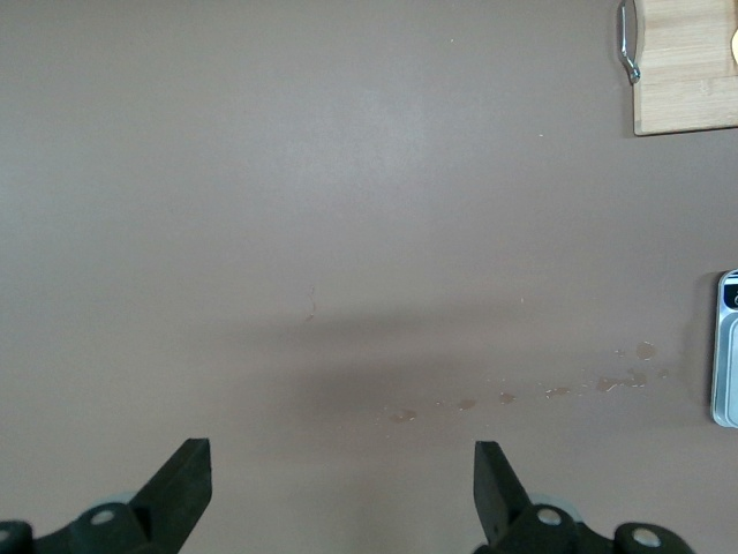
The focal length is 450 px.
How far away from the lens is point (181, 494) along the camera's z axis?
0.128 meters

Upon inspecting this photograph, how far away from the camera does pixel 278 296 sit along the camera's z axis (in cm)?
56.3

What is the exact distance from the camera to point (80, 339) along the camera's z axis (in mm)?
573

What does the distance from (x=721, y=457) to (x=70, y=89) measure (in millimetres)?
947

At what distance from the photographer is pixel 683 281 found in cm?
55.7

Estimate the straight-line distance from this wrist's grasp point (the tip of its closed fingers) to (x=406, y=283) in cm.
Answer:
40.4

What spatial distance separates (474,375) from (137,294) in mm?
442

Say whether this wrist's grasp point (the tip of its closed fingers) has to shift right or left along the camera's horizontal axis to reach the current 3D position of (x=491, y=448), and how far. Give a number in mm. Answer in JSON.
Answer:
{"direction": "right", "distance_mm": 50}

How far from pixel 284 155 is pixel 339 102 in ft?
0.298

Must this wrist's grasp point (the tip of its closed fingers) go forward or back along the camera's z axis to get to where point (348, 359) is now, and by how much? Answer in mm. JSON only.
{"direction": "forward", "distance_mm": 411}

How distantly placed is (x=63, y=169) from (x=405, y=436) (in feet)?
1.787

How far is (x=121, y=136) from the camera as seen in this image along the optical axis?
535mm

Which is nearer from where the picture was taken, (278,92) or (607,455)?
(278,92)

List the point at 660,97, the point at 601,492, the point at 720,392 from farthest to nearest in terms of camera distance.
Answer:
the point at 601,492
the point at 720,392
the point at 660,97

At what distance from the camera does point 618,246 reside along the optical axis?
1.808ft

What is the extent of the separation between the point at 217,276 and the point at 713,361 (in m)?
0.644

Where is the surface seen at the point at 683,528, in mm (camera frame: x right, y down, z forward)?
(424, 335, 605)

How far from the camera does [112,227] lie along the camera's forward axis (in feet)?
1.811

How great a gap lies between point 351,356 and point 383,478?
0.176m

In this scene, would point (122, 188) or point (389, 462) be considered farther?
point (389, 462)

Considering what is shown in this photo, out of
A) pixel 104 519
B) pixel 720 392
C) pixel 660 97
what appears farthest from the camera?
pixel 720 392

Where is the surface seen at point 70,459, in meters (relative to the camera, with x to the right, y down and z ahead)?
(-0.407, 0.240, 0.598)

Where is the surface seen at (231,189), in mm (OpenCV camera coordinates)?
(-173, -112, 544)

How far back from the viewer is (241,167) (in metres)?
0.540

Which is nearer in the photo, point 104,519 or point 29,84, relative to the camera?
point 104,519

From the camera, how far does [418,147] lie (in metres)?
0.536

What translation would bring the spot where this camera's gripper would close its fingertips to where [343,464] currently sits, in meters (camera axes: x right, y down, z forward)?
(-0.029, 0.182, 0.432)
